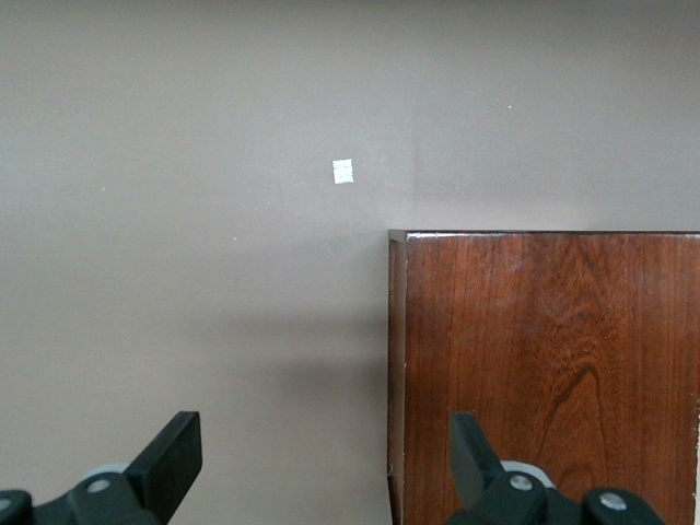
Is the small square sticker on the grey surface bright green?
No, the small square sticker is white.
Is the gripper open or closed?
The gripper is open, with its two fingers spread wide apart.
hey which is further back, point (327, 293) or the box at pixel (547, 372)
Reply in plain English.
Comparing point (327, 293) with the box at pixel (547, 372), the object at greater depth is point (327, 293).
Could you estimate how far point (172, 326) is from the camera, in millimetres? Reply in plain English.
The estimated depth of point (172, 326) from the camera is 566 millimetres.
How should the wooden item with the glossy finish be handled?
Gently, to avoid scratching its finish.
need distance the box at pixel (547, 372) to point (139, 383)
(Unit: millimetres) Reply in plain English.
In the real scene, the box at pixel (547, 372) and point (139, 383) are separated by 508 millimetres, point to point.
